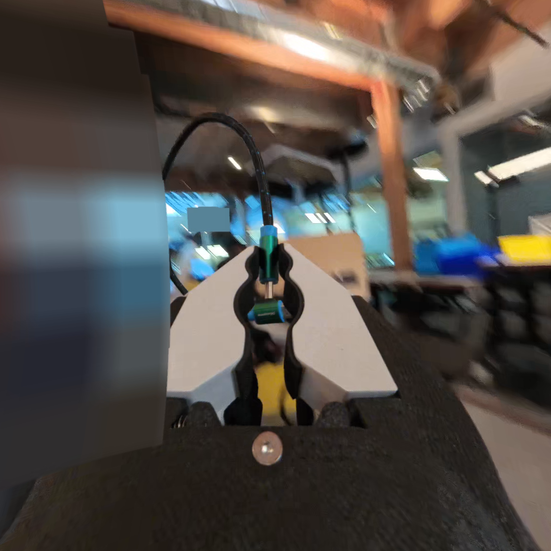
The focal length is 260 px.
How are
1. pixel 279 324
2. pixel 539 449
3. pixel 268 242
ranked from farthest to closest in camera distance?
1. pixel 539 449
2. pixel 279 324
3. pixel 268 242

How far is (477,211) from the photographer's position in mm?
3552

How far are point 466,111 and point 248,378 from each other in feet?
15.300

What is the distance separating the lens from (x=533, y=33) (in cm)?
270.6

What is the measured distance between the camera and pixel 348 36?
82.37 inches

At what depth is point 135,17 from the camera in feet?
5.941

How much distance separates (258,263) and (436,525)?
0.348 feet

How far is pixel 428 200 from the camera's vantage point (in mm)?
4039

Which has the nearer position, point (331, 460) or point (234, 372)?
point (331, 460)

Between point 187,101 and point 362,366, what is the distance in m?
2.621

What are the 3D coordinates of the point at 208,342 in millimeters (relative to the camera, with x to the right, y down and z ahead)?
(-20, 20, 77)

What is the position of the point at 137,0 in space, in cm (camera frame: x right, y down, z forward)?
(-83.4, -166.2, 150.3)

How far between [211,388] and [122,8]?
8.991 ft

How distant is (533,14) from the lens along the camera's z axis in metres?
2.670

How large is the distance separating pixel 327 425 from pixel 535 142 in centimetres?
450.5

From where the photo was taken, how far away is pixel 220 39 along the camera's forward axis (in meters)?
2.089

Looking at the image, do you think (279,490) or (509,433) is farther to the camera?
(509,433)

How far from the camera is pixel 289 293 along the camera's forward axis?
0.104 m

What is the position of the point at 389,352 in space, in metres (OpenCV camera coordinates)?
(0.033, 0.022, 0.075)

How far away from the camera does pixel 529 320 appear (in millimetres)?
1676

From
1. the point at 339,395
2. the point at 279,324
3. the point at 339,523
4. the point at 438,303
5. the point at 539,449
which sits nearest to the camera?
the point at 339,523

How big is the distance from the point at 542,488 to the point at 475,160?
4366mm
